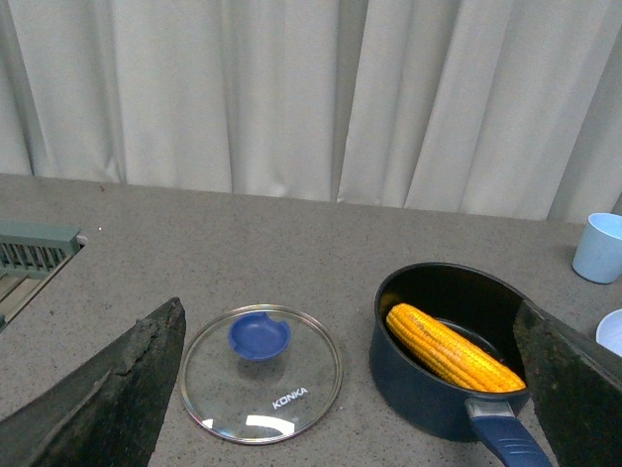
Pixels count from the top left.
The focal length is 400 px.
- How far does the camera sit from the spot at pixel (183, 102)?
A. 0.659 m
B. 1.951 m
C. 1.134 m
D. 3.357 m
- A. 0.659 m
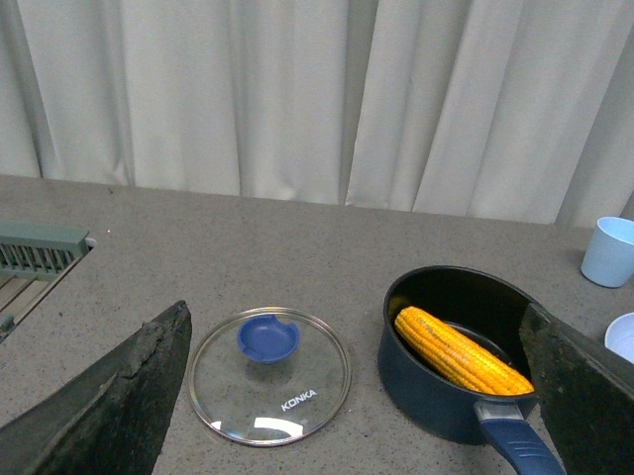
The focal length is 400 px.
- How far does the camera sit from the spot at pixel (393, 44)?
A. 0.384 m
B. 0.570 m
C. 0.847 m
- B. 0.570 m
